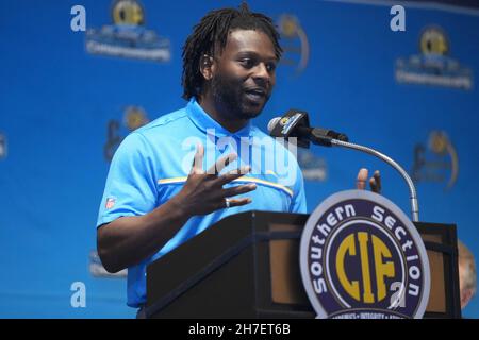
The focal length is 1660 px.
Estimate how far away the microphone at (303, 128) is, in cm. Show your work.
Edge pixels: (278, 116), (347, 141)
True size across the line of sight ≈ 18.9 cm
Size in the image = √((347 - 278)² + (141 - 116)²) = 73 px
Depth = focal length · true size / size in the image = 1660 · 18.9 / 73 = 429.8 cm
